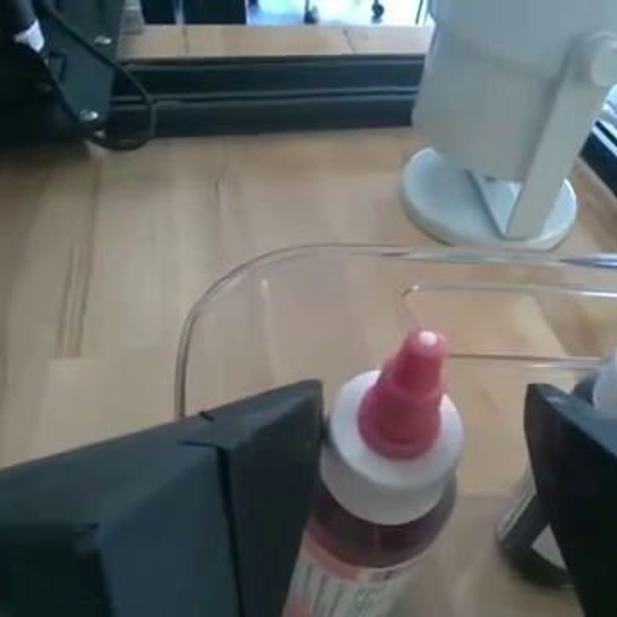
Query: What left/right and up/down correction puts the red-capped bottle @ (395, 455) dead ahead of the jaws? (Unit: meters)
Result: 0.008 meters to the left; 0.002 meters down
